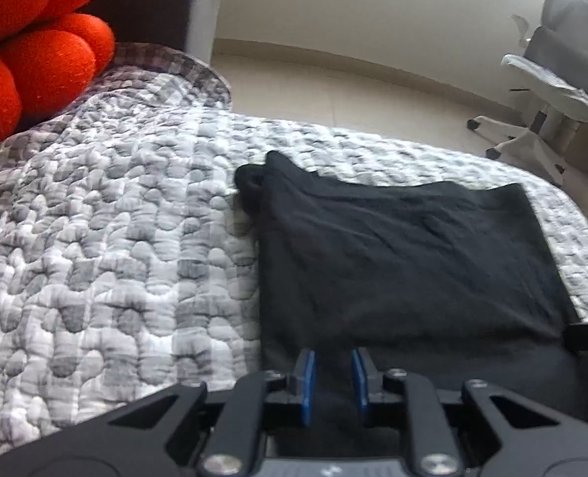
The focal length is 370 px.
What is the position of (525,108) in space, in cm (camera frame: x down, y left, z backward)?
(-94.3, -155.7, -207.0)

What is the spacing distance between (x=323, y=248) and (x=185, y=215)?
0.10 m

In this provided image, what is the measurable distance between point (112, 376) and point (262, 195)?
5.59 inches

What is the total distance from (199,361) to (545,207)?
414 mm

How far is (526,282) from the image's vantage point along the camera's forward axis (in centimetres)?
24.3

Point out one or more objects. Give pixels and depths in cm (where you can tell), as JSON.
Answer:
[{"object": "grey-and-white quilt", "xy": [112, 243], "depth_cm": 21.8}, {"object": "red lobed cushion", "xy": [13, 20]}, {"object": "office chair", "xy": [563, 70], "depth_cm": 136.6}, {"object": "black garment", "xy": [409, 257], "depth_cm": 23.8}]

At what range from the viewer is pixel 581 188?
164.1 centimetres

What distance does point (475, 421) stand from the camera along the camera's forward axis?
7.4 cm

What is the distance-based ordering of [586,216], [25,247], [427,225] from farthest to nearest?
[586,216]
[427,225]
[25,247]

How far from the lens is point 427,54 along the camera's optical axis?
6.399 ft

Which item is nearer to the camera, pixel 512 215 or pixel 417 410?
pixel 417 410

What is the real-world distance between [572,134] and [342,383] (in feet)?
8.08

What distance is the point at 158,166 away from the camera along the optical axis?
27.5cm

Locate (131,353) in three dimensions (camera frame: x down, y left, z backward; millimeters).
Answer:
(56, 83, -169)

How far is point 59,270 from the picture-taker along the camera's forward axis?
195mm

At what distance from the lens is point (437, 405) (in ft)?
0.26

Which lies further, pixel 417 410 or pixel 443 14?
pixel 443 14

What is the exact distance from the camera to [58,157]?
264 mm
